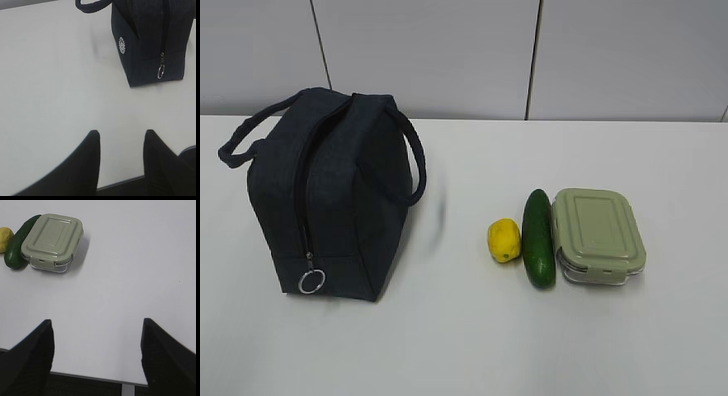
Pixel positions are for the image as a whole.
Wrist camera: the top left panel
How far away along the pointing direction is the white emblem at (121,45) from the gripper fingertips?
31.6 centimetres
